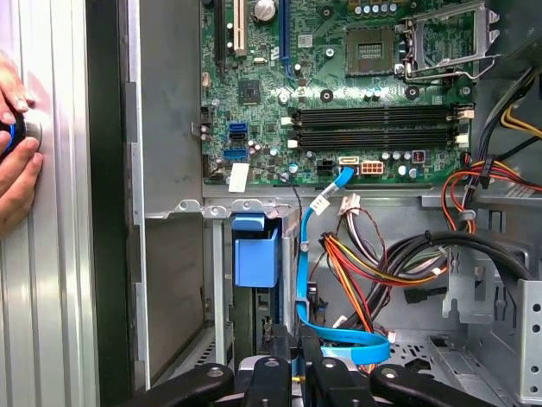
distance from camera to the motherboard at (340, 75)? About 317 millimeters.
distance from camera to the point at (444, 390)? About 97 millimeters.
distance from camera to the point at (438, 87)? About 304 millimeters.
distance from camera to the point at (314, 269)? About 330 millimeters.
distance from camera to the point at (368, 62)? About 311 millimeters.
distance from camera to the point at (367, 92)? About 310 millimeters.
depth from camera for the point at (138, 149) About 187 millimeters.
